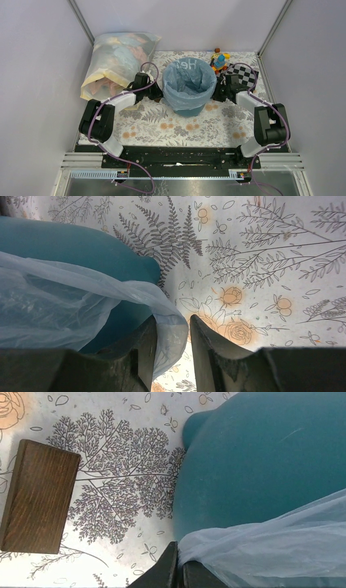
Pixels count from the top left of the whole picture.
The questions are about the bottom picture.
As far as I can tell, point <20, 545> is 15.4 cm from the camera.
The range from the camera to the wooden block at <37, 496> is 15.5 cm.
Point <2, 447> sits 15.5 cm from the camera.
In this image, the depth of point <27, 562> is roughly 17.0 cm.
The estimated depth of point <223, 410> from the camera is 18.8 cm.
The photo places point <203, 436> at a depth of 18.6 cm.
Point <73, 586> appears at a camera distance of 19.1 cm.
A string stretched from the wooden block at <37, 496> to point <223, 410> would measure 12.4 cm.
